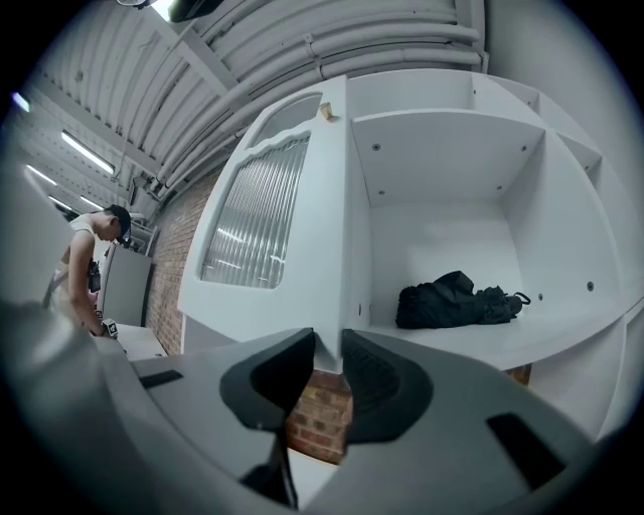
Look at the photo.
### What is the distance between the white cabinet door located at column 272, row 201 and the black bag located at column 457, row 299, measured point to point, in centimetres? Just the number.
32.1

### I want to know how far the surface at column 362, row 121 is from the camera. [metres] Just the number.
0.191

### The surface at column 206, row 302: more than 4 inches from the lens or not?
yes

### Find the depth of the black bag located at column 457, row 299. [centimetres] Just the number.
19.8

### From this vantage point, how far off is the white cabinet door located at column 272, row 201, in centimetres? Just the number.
19.1

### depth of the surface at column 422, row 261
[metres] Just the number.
0.311

